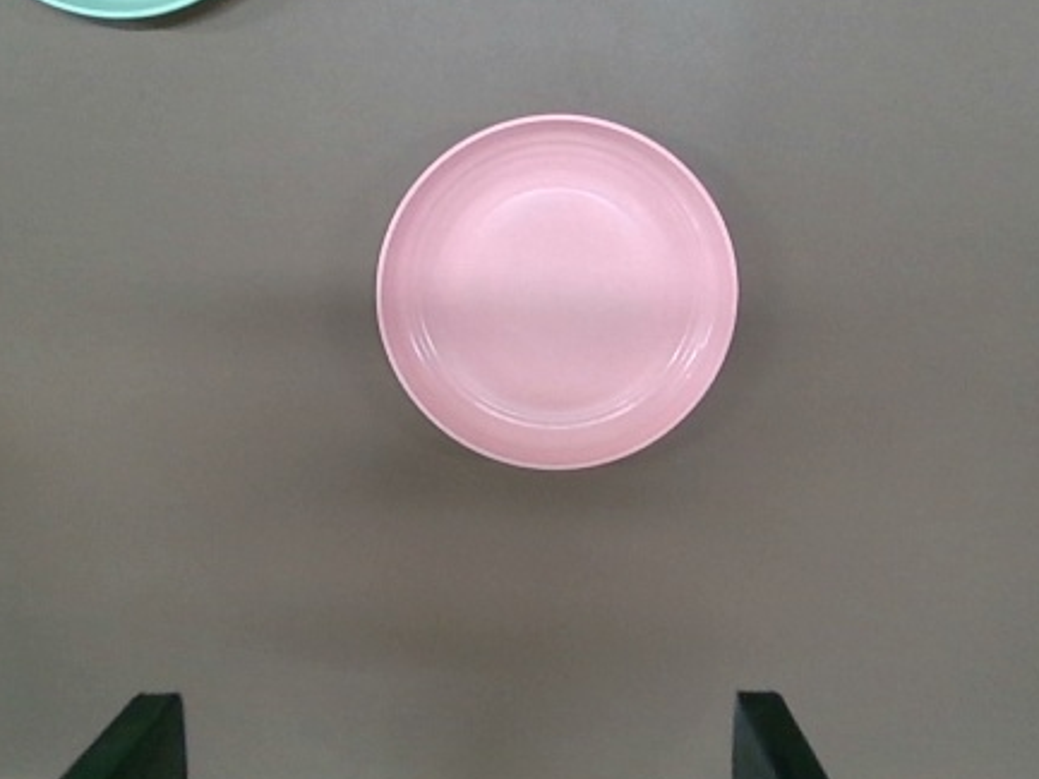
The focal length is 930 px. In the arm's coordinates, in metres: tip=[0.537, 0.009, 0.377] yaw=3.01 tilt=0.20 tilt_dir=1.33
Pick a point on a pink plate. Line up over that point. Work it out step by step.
Pink plate: pixel (557, 274)
Going straight down, the gripper lands at: (516, 281)
Error right in the image ≈ 0.024 m
Error up in the image ≈ 0.003 m
Image right, in the arm's axes = (cos(yaw), sin(yaw)) = (cos(3.01), sin(3.01)) = (-0.991, 0.131)
Image up, in the arm's axes = (-sin(yaw), cos(yaw)) = (-0.131, -0.991)
Move = error right · image right + error up · image up = 0.024 · (-0.991, 0.131) + 0.003 · (-0.131, -0.991) = (-0.024, 0.000) m
Goal = tip + move = (0.537, 0.009) + (-0.024, 0.000) = (0.513, 0.009) m
Distance to move = √((-0.024)² + 0.000²) = 0.024 m
Lined up before the move (within 0.02 m)? 0.024 ≥ 0.02, so no
